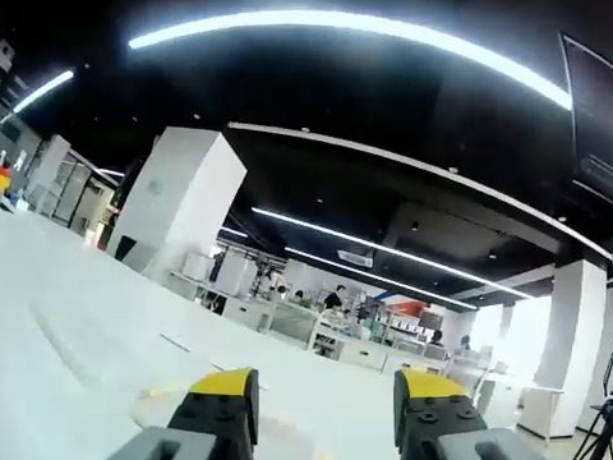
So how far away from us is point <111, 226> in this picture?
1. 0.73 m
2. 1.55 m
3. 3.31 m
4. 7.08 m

3

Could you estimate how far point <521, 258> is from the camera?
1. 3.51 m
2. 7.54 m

1

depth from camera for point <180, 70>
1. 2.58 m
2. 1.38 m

1

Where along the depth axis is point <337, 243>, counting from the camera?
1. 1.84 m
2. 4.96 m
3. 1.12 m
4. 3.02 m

2

